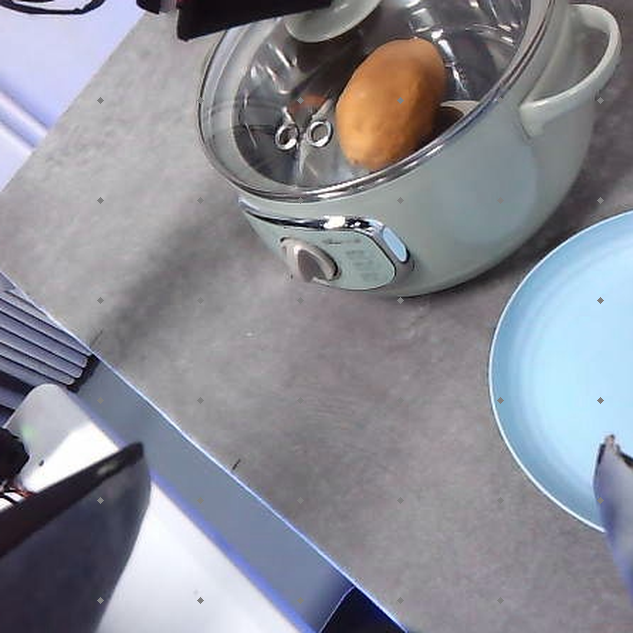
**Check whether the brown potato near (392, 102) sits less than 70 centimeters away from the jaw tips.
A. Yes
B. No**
A.

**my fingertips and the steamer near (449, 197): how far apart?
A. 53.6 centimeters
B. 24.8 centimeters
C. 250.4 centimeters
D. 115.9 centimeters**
B.

